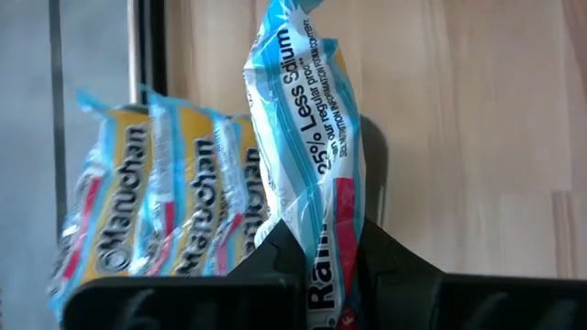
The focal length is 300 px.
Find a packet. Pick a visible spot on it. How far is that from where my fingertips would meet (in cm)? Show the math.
Where the fingertips would meet: at (323, 219), depth ≈ 11.0 cm
Packet: at (304, 111), depth ≈ 8.0 cm
Forward = object depth - fingertip depth = 8.0 - 11.0 = -3.0 cm
Right of the fingertips ≈ -0.8 cm
Down from the fingertips ≈ -3.4 cm
Straight-line distance = √(forward² + right² + down²) = √((-3.0)² + (-0.8)² + (-3.4)²) = 4.6 cm
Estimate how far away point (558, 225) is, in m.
0.195
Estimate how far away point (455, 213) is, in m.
0.213
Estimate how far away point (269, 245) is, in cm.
7.2
